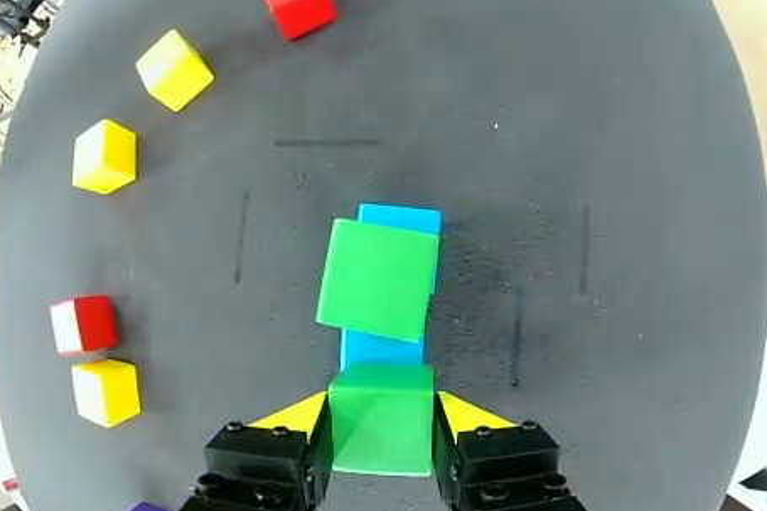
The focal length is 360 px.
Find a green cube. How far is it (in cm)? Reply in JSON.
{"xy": [378, 267], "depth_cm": 9.6}
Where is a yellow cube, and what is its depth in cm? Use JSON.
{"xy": [172, 69], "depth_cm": 13.5}
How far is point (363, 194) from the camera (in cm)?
15.7
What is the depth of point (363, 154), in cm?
15.7
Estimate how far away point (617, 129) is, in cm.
15.2
